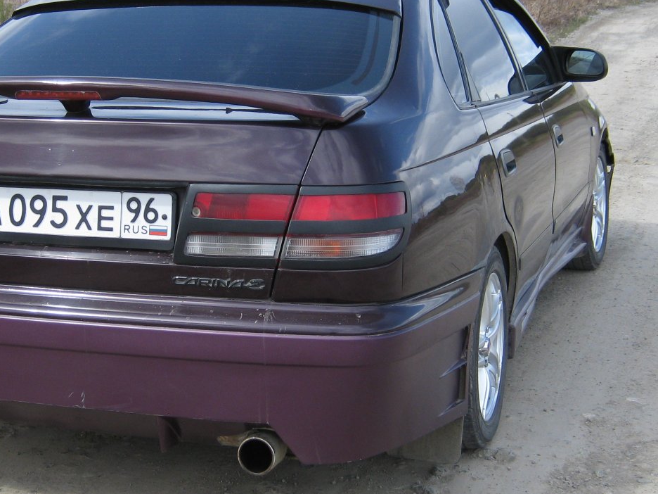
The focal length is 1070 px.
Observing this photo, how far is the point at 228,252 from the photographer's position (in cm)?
271

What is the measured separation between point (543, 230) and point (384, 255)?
1.81 m

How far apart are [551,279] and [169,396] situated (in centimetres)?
293

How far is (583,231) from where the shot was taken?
5.59 m

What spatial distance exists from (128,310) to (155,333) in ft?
0.33

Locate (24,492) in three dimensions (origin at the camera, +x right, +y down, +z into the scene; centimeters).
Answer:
(-96, 77, 329)

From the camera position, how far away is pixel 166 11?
136 inches

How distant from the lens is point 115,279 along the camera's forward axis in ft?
9.13

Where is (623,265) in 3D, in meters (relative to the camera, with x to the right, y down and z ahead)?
(1.62, 0.10, 6.06)

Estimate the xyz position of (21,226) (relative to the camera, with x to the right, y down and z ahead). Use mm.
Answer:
(-839, -57, 2848)

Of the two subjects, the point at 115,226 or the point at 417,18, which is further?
the point at 417,18

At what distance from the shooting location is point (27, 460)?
3507 millimetres

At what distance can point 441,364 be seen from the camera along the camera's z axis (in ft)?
9.92

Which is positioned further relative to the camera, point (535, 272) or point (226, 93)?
point (535, 272)

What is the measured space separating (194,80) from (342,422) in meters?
1.07

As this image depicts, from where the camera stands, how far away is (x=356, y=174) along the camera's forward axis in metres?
2.70

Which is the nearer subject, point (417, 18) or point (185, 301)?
point (185, 301)

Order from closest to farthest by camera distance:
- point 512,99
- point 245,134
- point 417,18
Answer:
1. point 245,134
2. point 417,18
3. point 512,99

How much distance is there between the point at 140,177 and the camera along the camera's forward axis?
272 cm

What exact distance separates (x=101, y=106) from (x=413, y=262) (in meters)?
0.94

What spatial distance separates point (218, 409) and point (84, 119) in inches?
33.3

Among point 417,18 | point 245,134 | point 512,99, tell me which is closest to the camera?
point 245,134

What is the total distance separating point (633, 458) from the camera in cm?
370
